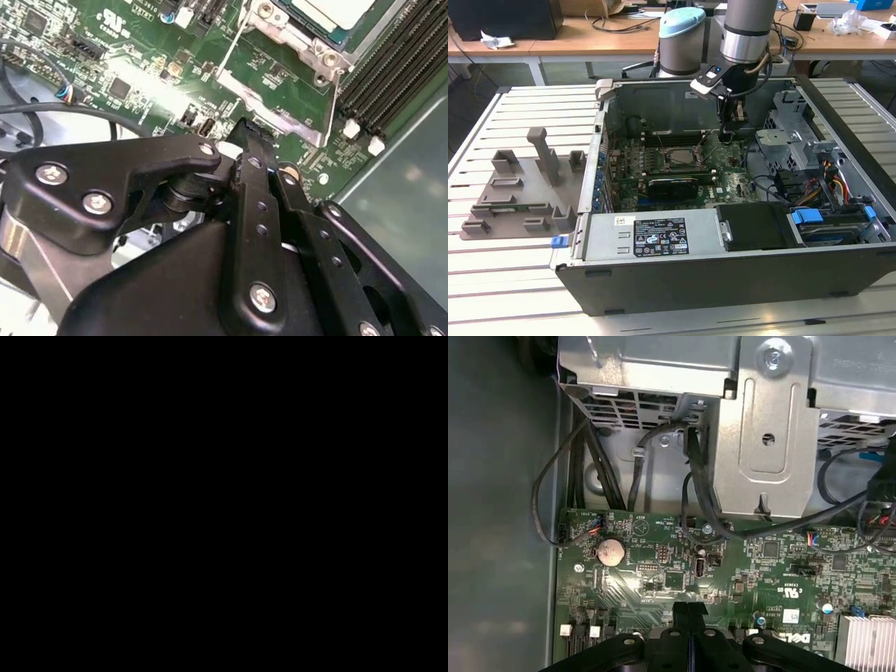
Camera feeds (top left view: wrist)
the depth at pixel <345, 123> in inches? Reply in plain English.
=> The estimated depth of pixel <345, 123> from the camera is 7.6 inches.
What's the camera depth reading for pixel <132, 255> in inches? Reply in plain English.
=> The camera depth at pixel <132, 255> is 6.2 inches.
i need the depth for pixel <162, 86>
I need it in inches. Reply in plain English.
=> In this image, the depth of pixel <162, 86> is roughly 8.0 inches.
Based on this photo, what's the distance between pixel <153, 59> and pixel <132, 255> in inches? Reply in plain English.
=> Between pixel <153, 59> and pixel <132, 255>, the distance is 4.5 inches.
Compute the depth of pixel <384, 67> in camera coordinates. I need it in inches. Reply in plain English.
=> From the lens, pixel <384, 67> is about 7.4 inches away.
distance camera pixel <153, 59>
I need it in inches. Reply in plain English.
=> Pixel <153, 59> sits 7.7 inches from the camera.
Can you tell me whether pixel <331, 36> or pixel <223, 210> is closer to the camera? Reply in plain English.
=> Checking pixel <331, 36> against pixel <223, 210>, the one with less depth is pixel <223, 210>.
